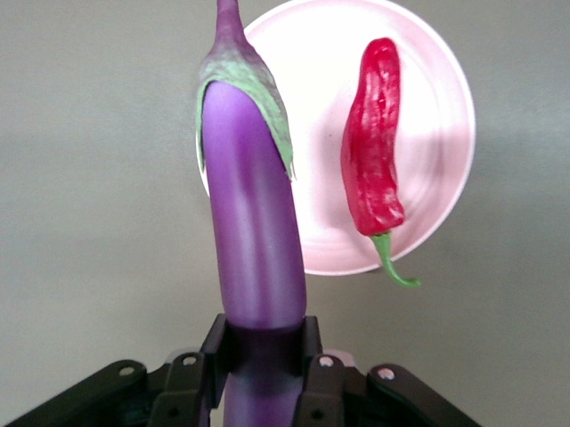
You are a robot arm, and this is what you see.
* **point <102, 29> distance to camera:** 0.264 meters
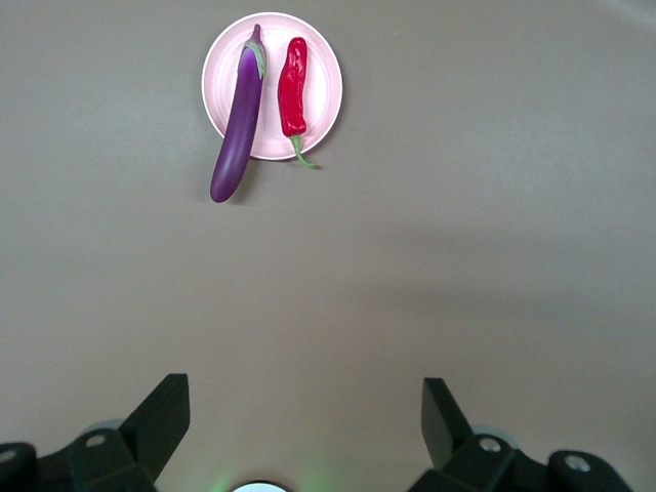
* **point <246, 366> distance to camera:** 0.663 meters
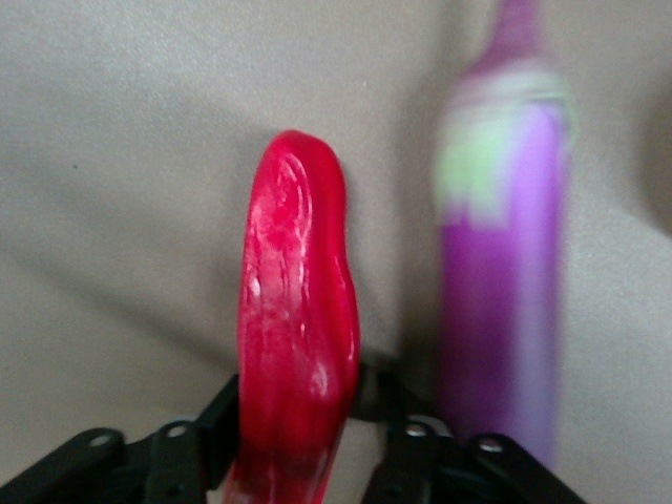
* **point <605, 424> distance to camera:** 0.157 meters
